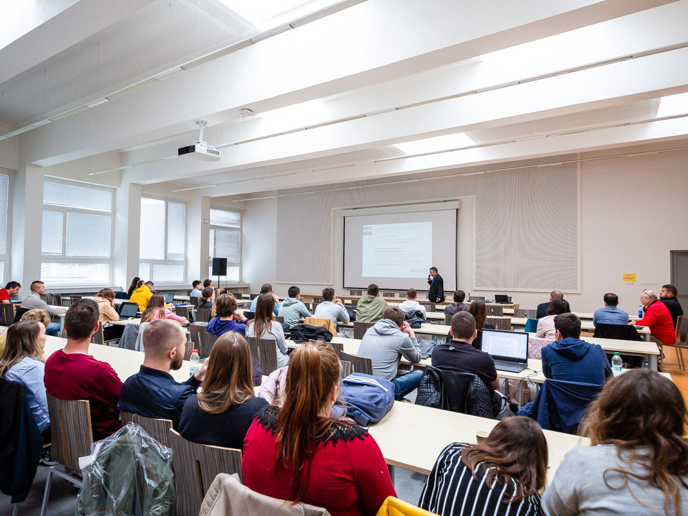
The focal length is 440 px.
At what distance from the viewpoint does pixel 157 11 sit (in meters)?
5.24

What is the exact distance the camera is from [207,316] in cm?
686

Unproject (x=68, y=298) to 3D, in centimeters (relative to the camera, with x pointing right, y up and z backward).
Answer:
(-617, -92, -981)

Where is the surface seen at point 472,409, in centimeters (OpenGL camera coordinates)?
(78, -92, -270)

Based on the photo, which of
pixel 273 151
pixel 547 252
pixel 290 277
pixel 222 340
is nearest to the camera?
pixel 222 340

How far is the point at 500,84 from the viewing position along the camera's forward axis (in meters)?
4.96

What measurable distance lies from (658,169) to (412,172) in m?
5.13

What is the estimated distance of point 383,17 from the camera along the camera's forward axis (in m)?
4.73

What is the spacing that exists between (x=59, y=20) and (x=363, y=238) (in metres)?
9.23

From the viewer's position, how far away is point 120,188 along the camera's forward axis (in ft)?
37.9

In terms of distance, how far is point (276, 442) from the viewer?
1.38 meters

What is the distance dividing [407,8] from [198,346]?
4444 millimetres

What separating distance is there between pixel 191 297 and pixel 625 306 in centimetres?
942

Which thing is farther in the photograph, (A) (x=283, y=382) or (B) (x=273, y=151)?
(B) (x=273, y=151)

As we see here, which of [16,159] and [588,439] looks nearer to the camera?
[588,439]

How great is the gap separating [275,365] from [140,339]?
1.34 meters

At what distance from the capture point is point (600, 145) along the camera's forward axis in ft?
25.4

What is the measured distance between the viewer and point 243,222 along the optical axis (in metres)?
15.5

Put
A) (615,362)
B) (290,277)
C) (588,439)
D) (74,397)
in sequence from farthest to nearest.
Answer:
1. (290,277)
2. (615,362)
3. (74,397)
4. (588,439)

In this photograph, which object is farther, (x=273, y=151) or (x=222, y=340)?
(x=273, y=151)

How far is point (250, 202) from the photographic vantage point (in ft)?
50.6

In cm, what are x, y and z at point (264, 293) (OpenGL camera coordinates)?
(-131, -57, -720)

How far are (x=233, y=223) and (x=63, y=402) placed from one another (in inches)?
531
